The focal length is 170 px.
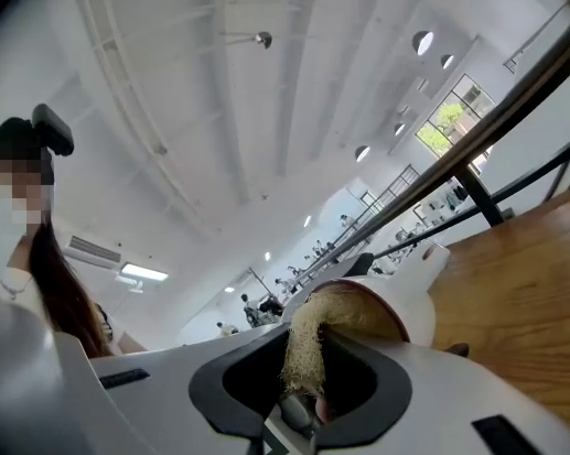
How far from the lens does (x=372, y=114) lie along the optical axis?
397.8 centimetres

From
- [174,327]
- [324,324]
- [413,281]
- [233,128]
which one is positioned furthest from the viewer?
[174,327]

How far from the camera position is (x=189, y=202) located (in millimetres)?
2957

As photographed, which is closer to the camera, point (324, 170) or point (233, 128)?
point (233, 128)

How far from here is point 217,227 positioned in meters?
3.986

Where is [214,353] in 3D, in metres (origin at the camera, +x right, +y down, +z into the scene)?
(-0.033, 0.054, 0.061)

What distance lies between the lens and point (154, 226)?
2.756 m

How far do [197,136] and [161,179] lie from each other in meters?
0.845

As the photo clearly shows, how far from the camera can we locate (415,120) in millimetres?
3638

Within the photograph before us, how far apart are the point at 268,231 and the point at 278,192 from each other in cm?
104.0

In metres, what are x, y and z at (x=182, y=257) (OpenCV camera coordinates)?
(-2.506, 0.676, 3.787)

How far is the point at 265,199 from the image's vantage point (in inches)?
165.47

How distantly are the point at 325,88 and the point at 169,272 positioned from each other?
17.703ft

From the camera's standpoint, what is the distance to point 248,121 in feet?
8.719

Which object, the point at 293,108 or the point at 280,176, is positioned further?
the point at 280,176

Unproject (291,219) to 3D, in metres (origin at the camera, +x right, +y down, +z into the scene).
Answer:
(0.160, -0.194, 4.194)

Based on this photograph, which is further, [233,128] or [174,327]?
[174,327]

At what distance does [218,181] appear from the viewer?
3.160m

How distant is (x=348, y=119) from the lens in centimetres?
383.2

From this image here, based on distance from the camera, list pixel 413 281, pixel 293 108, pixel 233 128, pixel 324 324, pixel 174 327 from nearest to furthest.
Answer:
1. pixel 413 281
2. pixel 324 324
3. pixel 233 128
4. pixel 293 108
5. pixel 174 327

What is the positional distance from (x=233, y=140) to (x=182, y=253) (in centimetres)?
276.6

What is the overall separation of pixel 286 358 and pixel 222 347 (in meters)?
0.038

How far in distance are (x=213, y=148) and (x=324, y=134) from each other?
2777 millimetres
